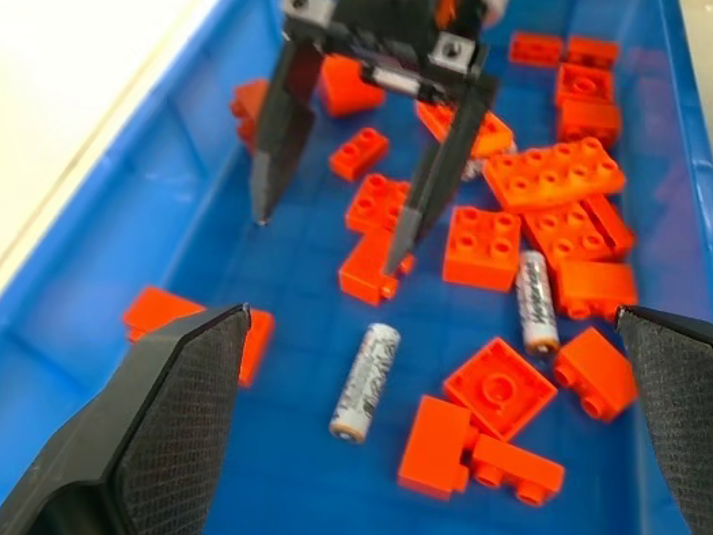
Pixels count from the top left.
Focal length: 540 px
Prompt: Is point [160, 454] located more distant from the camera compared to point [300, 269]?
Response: nope

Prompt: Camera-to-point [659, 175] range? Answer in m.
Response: 0.221m

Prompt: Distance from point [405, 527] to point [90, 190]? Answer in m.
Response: 0.160m

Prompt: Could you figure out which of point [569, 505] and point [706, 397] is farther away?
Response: point [569, 505]

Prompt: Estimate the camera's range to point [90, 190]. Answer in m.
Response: 0.195m

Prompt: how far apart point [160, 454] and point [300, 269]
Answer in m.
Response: 0.174m

